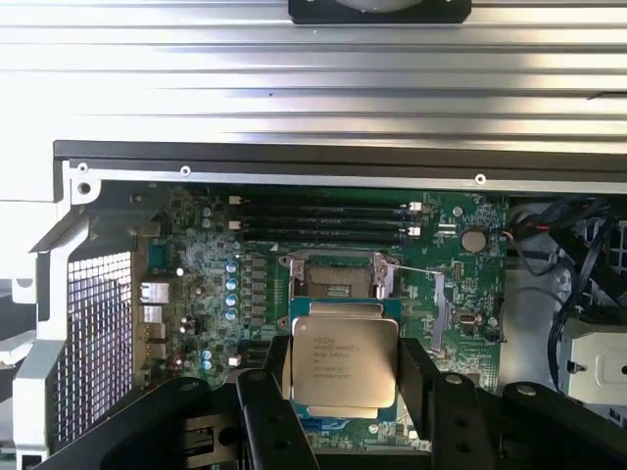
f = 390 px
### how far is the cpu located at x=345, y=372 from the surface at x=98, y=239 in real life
17.2 cm.

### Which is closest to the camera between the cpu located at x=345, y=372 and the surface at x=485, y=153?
The cpu located at x=345, y=372.

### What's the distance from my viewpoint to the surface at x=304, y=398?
14.5 cm.

